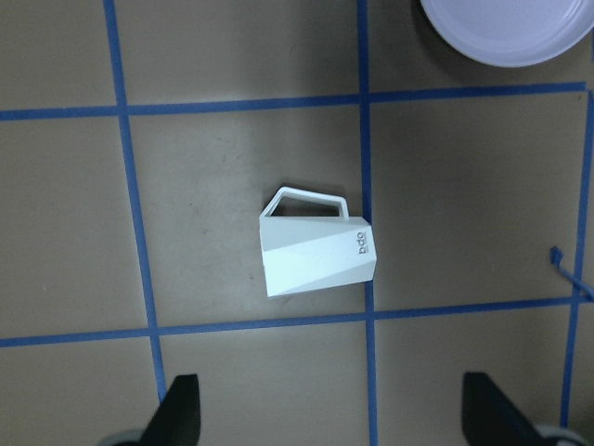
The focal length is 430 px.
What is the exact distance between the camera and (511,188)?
0.463 m

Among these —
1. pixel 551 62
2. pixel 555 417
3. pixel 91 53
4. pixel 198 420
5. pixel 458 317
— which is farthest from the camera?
pixel 555 417

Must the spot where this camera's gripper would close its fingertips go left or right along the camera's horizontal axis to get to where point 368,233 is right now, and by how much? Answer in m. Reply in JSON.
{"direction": "right", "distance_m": 0.052}

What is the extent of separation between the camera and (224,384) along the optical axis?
0.494 meters

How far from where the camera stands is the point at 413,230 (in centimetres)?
46.7

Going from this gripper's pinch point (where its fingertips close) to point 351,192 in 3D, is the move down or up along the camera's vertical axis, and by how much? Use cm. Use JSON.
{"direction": "up", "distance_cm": 9.0}

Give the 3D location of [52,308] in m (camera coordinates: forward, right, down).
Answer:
(0.462, -0.268, 0.093)

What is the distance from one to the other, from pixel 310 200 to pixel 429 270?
6.18 inches

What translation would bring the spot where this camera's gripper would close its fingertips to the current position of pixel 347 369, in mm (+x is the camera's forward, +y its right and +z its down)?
(339, 42, 112)

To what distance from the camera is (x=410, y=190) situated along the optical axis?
17.97 inches

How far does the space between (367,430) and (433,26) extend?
1.484 feet

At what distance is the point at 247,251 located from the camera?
460 millimetres

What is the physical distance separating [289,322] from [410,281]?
14.4cm

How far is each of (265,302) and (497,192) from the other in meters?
0.278

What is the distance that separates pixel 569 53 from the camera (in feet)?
1.427

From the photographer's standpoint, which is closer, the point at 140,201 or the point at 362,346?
the point at 140,201

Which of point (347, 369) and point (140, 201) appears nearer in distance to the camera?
point (140, 201)

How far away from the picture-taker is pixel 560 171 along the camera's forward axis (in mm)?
462

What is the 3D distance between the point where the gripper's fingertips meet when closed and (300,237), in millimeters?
239

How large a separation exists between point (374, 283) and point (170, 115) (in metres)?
0.279

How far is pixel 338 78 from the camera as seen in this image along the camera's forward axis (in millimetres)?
427

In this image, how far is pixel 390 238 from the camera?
46.7cm

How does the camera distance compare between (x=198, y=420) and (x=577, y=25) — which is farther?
(x=577, y=25)

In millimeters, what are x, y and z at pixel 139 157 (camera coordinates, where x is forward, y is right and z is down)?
(432, -162, -65)

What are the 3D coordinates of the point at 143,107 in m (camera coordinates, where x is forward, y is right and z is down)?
(0.422, -0.155, -0.113)

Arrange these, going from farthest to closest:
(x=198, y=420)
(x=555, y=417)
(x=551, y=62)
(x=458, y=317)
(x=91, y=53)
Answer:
1. (x=555, y=417)
2. (x=458, y=317)
3. (x=551, y=62)
4. (x=91, y=53)
5. (x=198, y=420)

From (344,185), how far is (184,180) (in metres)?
0.166
